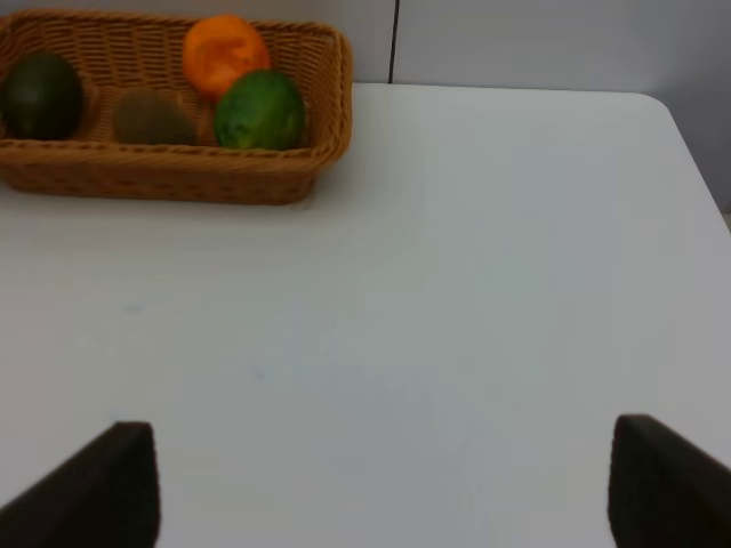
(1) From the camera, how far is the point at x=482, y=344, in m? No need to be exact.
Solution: 0.46 m
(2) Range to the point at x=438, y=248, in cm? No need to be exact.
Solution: 52 cm
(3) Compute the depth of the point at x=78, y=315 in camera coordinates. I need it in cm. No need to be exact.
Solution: 46 cm
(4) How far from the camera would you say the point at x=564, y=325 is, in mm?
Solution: 479 mm
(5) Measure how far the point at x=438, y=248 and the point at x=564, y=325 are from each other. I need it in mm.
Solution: 109 mm
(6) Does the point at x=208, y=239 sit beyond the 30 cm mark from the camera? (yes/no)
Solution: Yes
